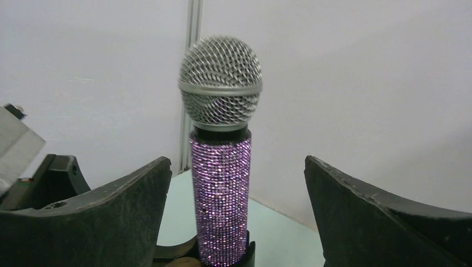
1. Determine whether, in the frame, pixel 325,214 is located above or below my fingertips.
Below.
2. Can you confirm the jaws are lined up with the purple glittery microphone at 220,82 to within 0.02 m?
No.
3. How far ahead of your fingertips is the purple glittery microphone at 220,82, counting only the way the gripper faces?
1.8 cm forward.
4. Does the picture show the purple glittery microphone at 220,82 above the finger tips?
Yes.
